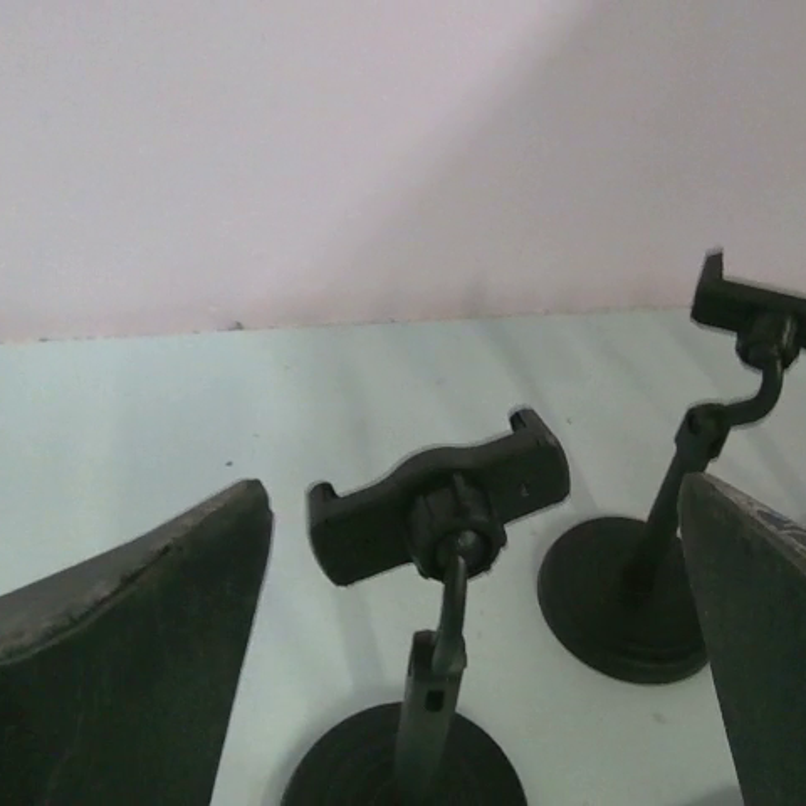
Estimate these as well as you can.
### Quick one: lateral offset from the jaws to the stand near (615, 596)? (in cm)
8.4 right

### What advance is still needed to bring the fingertips level with the stand near (615, 596)? (in cm) Number only.
10.4

